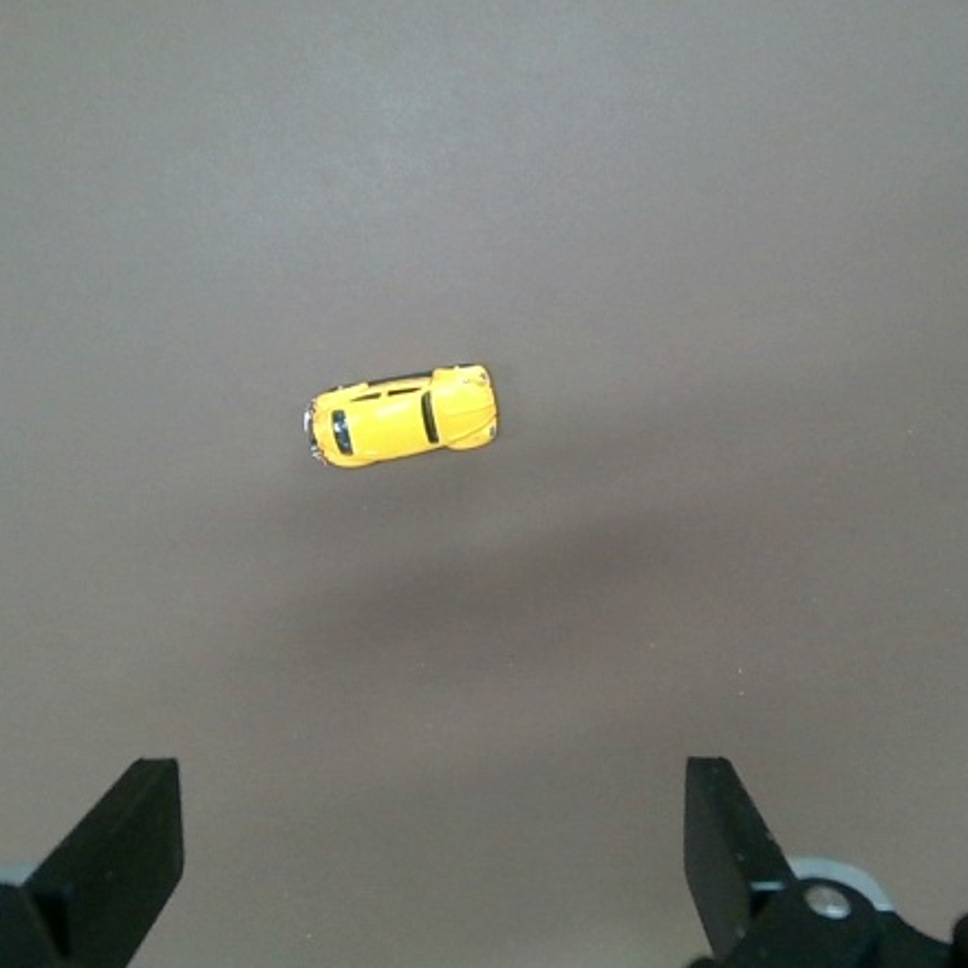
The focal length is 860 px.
- L/R of the car near (x=367, y=422) w.r.t. gripper: left
- the car near (x=367, y=422) along-axis offset from the gripper tips: 31.2 cm
